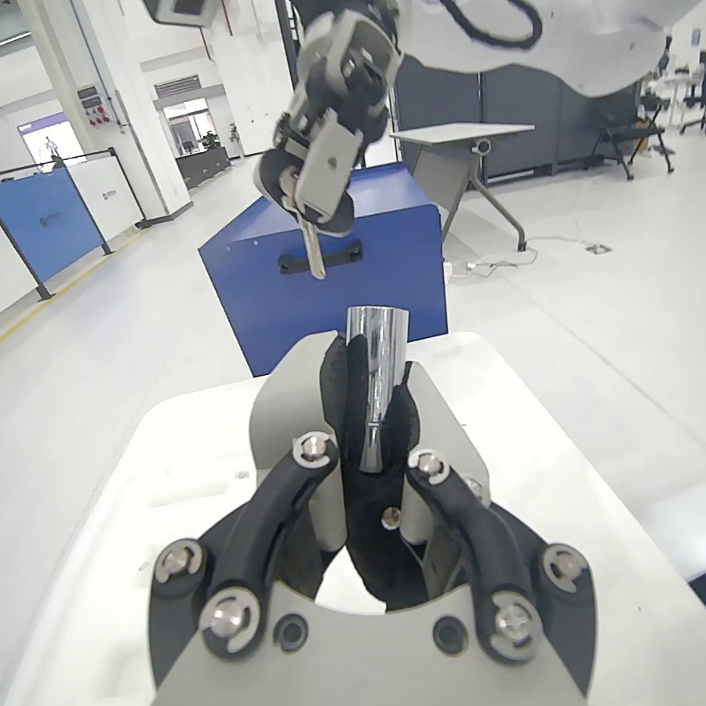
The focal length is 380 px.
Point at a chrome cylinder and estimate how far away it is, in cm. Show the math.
Location: (382, 327)
Edges: (371, 472), (378, 306)
Span in the image = √((378 - 371)² + (472 - 306)²) = 166 px
Real span ≈ 4.9 cm
Distance = focal length · real span / span in the image = 380 · 4.9 / 166 = 11.2 cm
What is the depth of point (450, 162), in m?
2.294
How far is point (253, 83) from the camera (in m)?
5.998
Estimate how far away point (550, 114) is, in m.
3.610
